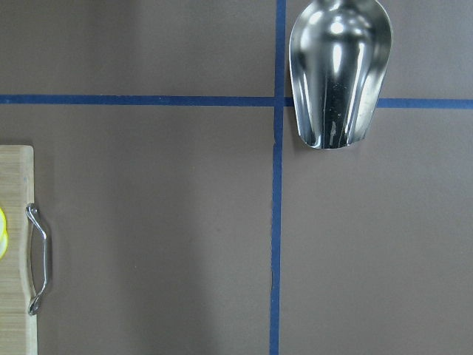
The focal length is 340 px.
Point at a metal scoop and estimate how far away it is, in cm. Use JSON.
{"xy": [341, 42], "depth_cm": 33.1}
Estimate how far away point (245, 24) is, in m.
0.359
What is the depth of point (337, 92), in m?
0.339
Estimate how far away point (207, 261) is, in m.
0.372
